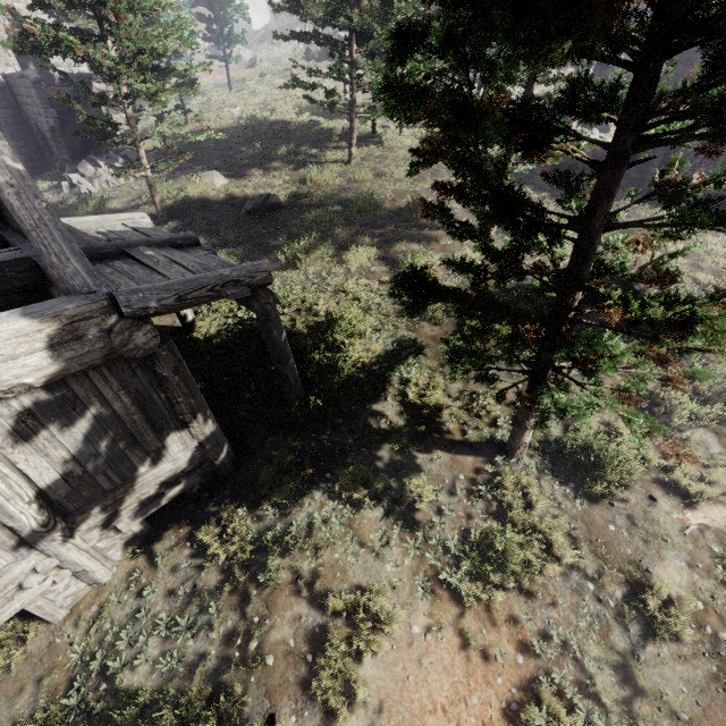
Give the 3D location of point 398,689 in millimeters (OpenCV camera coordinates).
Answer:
(470, 4289, 4773)

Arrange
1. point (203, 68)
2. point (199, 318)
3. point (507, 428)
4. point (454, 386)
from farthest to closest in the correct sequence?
point (203, 68), point (199, 318), point (454, 386), point (507, 428)

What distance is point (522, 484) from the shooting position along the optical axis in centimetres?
684

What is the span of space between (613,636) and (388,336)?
7.35 metres

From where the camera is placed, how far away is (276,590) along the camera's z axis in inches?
221

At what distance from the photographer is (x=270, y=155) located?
826 inches

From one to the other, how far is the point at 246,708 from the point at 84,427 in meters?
4.24

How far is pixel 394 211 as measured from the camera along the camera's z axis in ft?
52.7

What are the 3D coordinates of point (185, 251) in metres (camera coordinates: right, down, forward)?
(-3.40, -2.14, 6.95)

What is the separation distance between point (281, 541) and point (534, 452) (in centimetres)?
524

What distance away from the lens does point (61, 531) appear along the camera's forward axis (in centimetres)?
516

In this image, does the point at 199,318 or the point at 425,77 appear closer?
the point at 425,77

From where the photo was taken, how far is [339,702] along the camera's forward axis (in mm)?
4570

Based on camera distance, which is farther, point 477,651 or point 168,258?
point 168,258

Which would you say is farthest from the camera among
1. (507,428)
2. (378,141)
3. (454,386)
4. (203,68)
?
(378,141)

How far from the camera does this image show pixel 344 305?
36.3 feet

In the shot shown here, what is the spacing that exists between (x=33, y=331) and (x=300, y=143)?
2381 centimetres

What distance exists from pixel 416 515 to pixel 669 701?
155 inches

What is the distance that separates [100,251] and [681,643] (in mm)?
10796

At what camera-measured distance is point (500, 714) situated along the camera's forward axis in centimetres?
475

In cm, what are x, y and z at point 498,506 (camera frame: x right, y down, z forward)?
(251, 265, 671)

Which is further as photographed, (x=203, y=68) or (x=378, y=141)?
(x=378, y=141)

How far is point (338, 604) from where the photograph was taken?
5316mm
